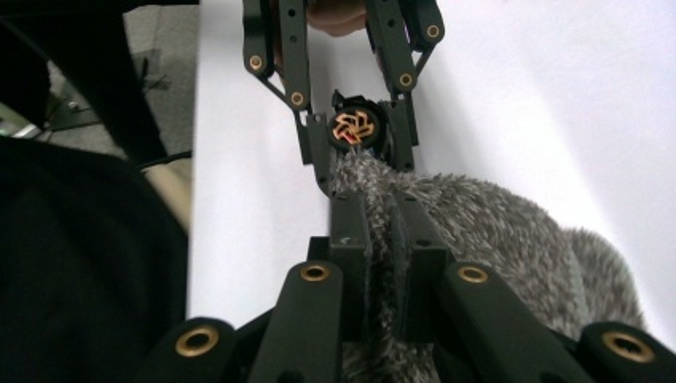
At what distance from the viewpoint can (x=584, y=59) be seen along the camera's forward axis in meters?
0.244

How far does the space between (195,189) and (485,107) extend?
19.7cm

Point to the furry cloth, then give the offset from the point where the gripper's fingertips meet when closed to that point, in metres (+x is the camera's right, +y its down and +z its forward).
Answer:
[495,240], offset (0.034, 0.007, -0.017)

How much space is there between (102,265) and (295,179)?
0.532 ft

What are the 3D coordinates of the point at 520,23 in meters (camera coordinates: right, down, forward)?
(0.143, -0.131, 0.269)

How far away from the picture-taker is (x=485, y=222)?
9.7cm

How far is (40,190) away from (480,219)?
1.015 ft

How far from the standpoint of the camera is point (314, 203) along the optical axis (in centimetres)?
20.7

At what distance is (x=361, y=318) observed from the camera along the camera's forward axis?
2.97 inches

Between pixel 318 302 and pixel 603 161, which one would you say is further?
pixel 603 161

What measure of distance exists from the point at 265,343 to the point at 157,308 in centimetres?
25.1

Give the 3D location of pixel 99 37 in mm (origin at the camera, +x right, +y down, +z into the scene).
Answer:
(-246, -159, 355)

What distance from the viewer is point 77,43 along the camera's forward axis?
0.350 meters

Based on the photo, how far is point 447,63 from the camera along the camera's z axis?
0.835ft

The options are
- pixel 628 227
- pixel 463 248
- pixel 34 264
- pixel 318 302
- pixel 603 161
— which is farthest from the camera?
pixel 34 264

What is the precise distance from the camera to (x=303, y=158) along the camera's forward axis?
0.158 meters

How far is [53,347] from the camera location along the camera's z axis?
0.214 meters

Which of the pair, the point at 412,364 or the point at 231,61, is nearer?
the point at 412,364
